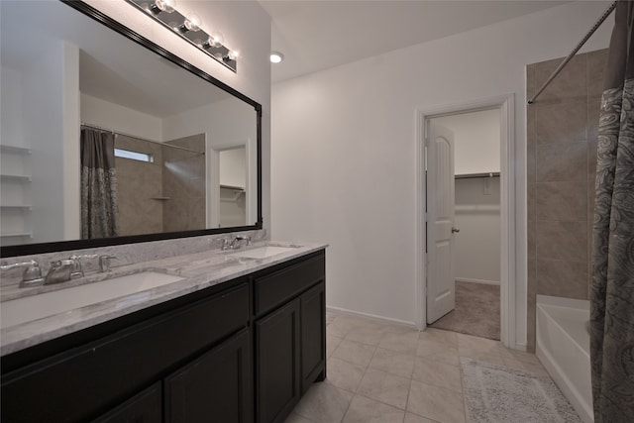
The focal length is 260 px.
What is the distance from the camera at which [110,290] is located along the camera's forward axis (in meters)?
0.93

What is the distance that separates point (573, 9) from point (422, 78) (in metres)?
1.09

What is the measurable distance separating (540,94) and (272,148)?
2.57 meters

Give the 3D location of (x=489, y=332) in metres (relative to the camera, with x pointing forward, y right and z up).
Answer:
(2.37, 1.60, -1.12)

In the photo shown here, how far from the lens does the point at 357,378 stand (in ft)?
5.80

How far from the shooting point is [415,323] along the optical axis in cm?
245

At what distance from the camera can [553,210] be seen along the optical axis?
197cm

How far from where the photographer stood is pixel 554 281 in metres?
1.97

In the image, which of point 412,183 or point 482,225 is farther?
point 482,225

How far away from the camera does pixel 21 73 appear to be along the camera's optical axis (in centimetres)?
86

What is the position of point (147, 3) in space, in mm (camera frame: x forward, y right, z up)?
(1264, -840, 1029)

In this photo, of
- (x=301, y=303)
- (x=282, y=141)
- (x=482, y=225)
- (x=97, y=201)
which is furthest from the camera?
(x=482, y=225)

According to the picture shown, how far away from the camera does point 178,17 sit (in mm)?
1396

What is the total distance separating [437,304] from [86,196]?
9.37 feet

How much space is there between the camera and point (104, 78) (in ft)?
3.69

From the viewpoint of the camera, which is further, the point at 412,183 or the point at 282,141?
the point at 282,141

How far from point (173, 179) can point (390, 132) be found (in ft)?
6.55

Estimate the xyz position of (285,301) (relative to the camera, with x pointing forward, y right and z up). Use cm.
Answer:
(133, -16, -47)

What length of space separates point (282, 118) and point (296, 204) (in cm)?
106

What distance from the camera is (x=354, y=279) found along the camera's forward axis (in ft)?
9.00

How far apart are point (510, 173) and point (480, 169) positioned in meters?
2.01

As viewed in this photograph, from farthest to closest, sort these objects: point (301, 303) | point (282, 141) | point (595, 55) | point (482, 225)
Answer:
point (482, 225) → point (282, 141) → point (595, 55) → point (301, 303)

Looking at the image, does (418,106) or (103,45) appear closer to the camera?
(103,45)
